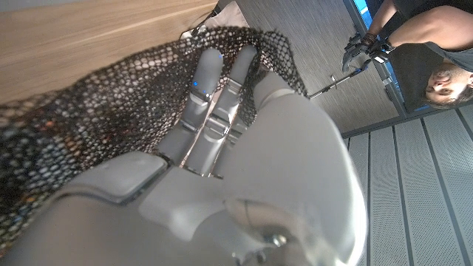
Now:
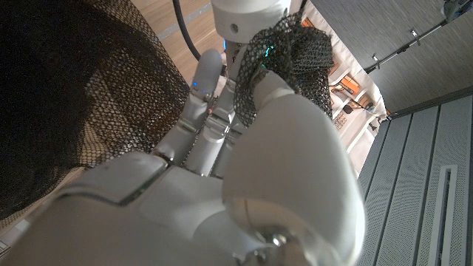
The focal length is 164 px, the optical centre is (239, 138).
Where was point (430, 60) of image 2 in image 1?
[343, 101]
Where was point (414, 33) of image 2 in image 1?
[333, 78]
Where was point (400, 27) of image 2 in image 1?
[324, 71]
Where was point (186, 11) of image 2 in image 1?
out of view
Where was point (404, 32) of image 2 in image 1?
[327, 76]
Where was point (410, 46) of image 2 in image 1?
[330, 88]
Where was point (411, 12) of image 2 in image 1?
[331, 61]
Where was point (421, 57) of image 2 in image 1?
[338, 98]
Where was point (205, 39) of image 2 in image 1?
[105, 39]
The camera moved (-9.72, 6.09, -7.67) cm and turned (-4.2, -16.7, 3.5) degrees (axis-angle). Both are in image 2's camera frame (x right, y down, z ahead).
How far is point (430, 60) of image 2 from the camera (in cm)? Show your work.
Same point in image 1: (343, 101)
Lens distortion: small, but non-square pixels can throw off triangulation
Depth by eye ~ 135.3 cm
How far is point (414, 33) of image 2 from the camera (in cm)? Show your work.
Same point in image 1: (333, 78)
Lens distortion: small, but non-square pixels can throw off triangulation
Depth by eye ~ 131.3 cm
